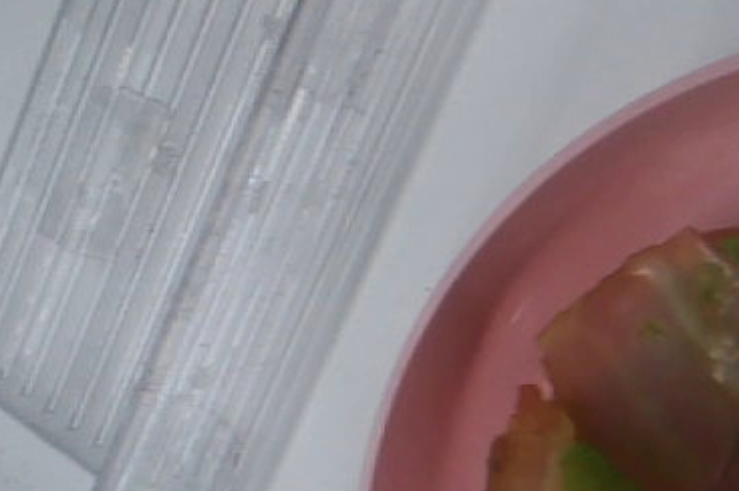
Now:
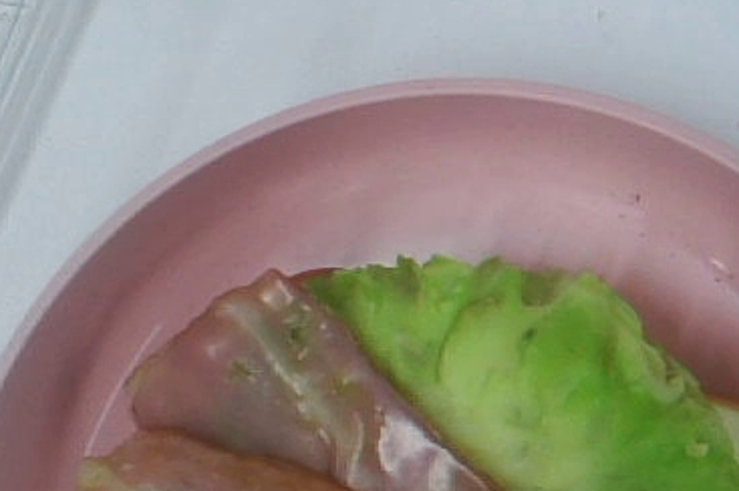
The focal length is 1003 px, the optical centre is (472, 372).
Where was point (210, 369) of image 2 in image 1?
[621, 328]
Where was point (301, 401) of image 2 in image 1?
[713, 363]
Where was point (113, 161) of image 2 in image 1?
[514, 124]
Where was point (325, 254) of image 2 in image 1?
[728, 214]
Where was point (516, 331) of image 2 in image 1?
out of view
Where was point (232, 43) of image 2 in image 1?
[638, 0]
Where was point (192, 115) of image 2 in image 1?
[593, 75]
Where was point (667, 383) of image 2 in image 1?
out of view
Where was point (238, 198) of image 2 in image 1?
[648, 156]
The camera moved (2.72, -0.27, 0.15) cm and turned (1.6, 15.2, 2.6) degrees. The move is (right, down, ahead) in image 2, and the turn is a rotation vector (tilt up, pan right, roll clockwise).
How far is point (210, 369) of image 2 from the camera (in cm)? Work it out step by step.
Same point in image 1: (621, 328)
Lens distortion: small
Without the rotation = (621, 328) rotated by (-1.6, -15.2, -2.6) degrees = (352, 356)
Parallax in x = 352 - 210 = 142 px
Pixels from centre = 352 - 472 = -120 px
Depth = (focal length * move right - pixels from centre * move ahead) / parallax = (1003 * 2.72 - (-120) * 0.15) / 142 = (2728.16 - (-18)) / 142 = 2746.16 / 142 = 19.3 cm
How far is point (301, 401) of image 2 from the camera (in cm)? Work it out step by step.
Same point in image 1: (713, 363)
Lens distortion: small
Without the rotation = (713, 363) rotated by (-1.6, -15.2, -2.6) degrees = (442, 386)
Parallax in x = 442 - 301 = 141 px
Pixels from centre = 442 - 472 = -30 px
Depth = (focal length * move right - pixels from centre * move ahead) / parallax = (1003 * 2.72 - (-30) * 0.15) / 141 = (2728.16 - (-4.5)) / 141 = 2732.66 / 141 = 19.4 cm
